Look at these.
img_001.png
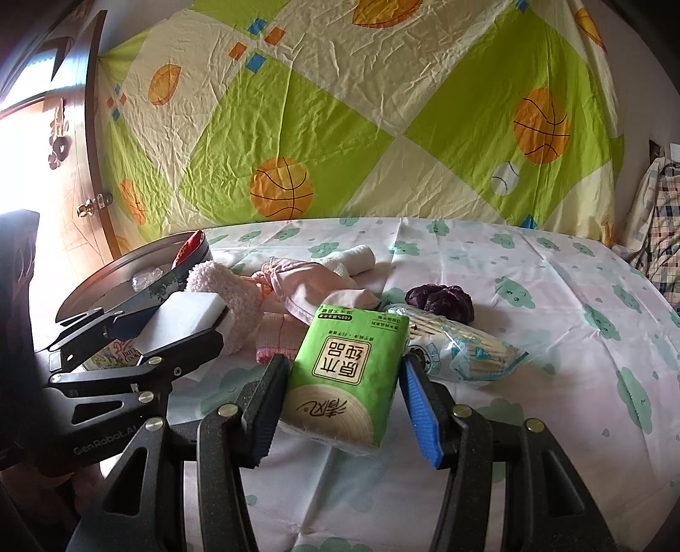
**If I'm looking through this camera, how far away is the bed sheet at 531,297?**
233mm or so.

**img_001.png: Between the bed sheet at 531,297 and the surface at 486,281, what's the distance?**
About 58mm, straight-line.

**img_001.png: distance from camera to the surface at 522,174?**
Somewhere near 372mm.

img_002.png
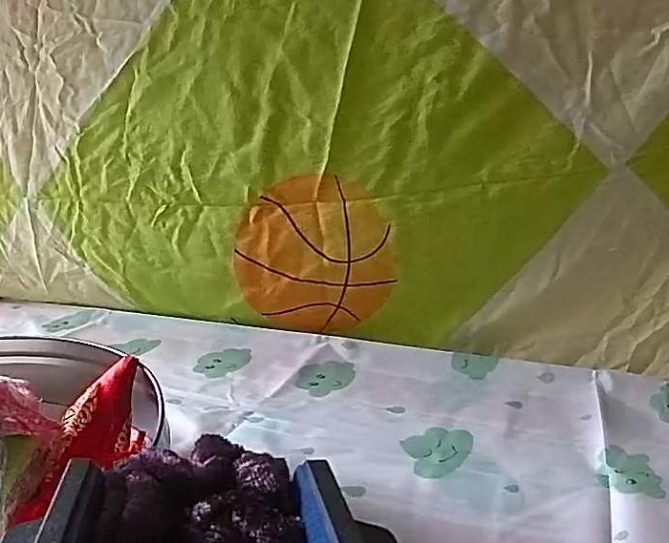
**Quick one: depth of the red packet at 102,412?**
Approximately 258mm.

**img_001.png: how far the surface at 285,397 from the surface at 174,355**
approx 63mm

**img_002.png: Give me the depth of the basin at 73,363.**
It's 333mm away.

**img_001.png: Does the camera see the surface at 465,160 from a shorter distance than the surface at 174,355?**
nope

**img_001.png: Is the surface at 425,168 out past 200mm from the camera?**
yep

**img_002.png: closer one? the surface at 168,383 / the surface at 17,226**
The surface at 168,383, it seems.

